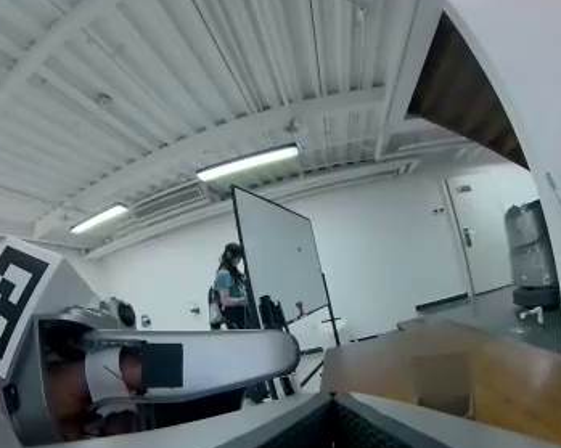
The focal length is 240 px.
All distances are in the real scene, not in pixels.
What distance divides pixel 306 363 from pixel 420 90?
3.379 m

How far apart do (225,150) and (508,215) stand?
3167 millimetres

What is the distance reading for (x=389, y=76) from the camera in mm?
1901

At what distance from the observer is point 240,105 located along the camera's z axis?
7.748 ft

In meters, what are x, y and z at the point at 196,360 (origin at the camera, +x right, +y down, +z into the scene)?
(-0.042, 0.063, 0.105)

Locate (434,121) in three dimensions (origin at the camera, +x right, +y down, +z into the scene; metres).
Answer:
(1.597, -1.188, 2.258)

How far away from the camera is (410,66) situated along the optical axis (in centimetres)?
167.2

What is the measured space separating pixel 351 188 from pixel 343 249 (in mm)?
957

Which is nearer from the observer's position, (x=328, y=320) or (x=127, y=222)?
(x=328, y=320)

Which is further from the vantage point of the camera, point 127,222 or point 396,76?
point 127,222

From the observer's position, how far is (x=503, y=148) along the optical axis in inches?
75.57

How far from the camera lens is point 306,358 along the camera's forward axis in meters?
2.887

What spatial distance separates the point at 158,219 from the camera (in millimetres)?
3794

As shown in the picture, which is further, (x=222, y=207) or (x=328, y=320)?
(x=222, y=207)

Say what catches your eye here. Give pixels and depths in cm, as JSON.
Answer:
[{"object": "pen holder", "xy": [439, 381], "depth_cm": 23.3}]

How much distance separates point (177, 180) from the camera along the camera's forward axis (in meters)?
3.393

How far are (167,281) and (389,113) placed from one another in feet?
12.968

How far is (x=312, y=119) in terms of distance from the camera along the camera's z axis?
8.008 feet
